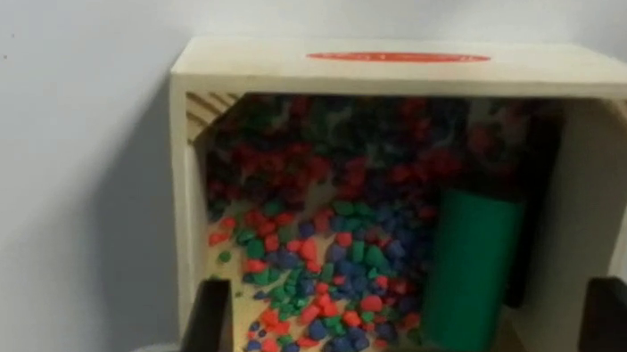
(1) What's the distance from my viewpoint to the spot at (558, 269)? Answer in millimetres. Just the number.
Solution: 224
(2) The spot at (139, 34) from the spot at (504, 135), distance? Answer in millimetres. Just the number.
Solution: 131
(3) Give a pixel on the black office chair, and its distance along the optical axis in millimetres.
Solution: not visible
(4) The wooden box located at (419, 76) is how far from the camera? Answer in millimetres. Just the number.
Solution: 172
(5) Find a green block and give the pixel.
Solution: (473, 271)
